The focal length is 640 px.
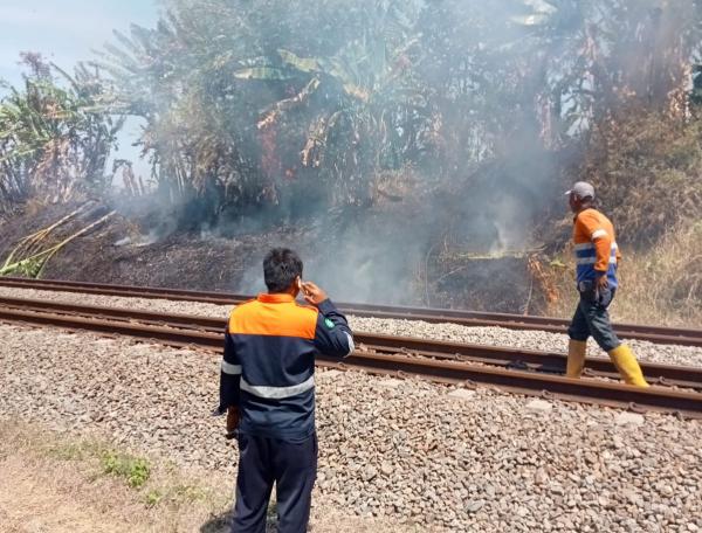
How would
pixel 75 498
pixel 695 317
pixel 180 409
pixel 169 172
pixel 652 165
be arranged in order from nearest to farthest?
pixel 75 498, pixel 180 409, pixel 695 317, pixel 652 165, pixel 169 172

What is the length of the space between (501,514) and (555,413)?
125 centimetres

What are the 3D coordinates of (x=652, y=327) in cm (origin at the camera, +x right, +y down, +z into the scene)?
(423, 86, 891)

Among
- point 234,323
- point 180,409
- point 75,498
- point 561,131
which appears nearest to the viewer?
point 234,323

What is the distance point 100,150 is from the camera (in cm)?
2895

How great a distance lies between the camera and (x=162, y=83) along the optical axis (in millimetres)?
21625

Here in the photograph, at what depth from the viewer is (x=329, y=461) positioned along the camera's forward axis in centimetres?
496

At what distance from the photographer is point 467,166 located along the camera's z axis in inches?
674

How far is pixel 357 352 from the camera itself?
23.1ft

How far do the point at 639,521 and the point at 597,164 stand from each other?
1145 centimetres

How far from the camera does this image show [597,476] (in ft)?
13.5

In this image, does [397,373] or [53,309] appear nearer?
[397,373]

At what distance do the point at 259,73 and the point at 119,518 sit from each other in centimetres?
1465

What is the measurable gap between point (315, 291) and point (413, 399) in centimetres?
241

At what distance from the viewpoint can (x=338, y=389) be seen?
19.7 ft

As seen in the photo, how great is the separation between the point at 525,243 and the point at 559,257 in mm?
1715

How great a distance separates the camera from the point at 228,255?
710 inches

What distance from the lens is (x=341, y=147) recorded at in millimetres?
17938

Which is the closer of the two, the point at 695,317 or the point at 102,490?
the point at 102,490

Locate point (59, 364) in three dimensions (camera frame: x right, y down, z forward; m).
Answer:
(-3.56, 1.19, 7.76)

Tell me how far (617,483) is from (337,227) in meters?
13.9

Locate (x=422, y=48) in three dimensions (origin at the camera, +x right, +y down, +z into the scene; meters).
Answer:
(1.91, -5.78, 16.83)

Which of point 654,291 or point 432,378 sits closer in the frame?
point 432,378
